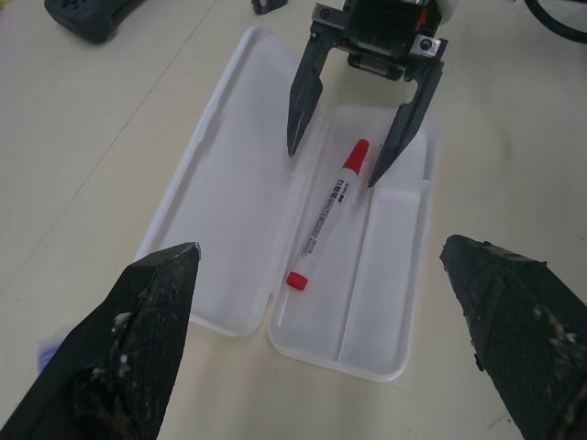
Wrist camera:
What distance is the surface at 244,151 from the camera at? That's 0.235 metres.
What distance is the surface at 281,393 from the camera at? That's 0.222 metres.
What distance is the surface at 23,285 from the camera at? That's 0.291 metres.
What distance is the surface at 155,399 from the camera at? That's 0.070 metres.
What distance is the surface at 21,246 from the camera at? That's 0.309 metres.
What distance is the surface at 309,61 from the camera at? That's 0.236 metres.
